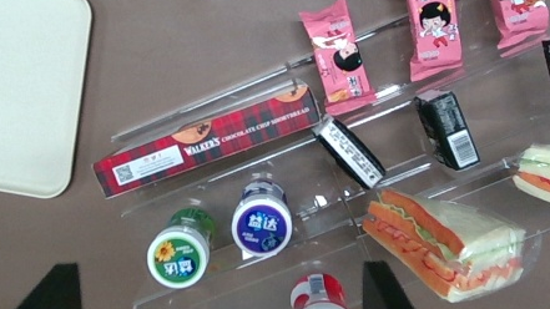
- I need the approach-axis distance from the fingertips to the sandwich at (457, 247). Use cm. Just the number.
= 18.0
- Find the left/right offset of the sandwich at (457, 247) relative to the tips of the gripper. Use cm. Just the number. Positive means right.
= 15.3
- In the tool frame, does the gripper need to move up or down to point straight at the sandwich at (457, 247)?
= down
